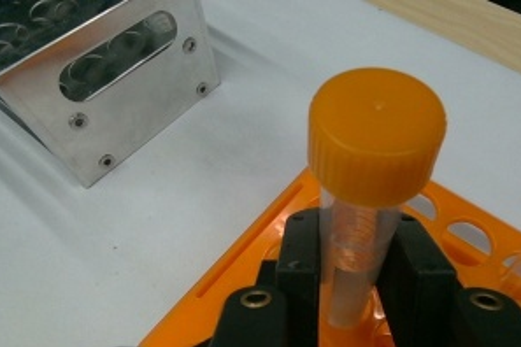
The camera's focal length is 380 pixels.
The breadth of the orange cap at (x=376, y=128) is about 1.9 cm.
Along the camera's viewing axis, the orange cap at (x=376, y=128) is 5.4 cm out.
